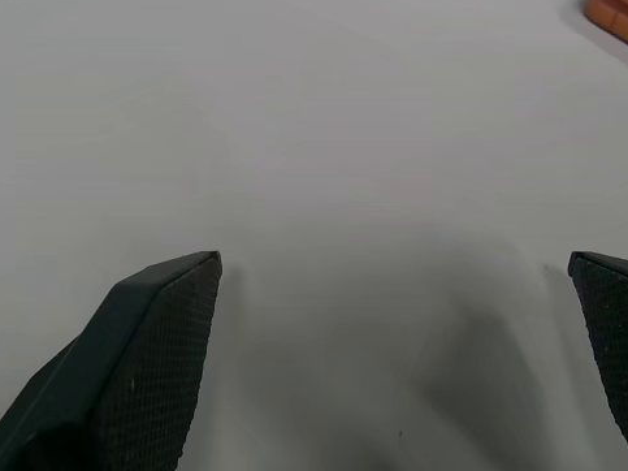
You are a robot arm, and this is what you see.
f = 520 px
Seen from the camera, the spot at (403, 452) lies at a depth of 9.3cm.
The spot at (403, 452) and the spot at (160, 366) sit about 4.7cm from each other.
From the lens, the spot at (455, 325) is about 10.6cm away.
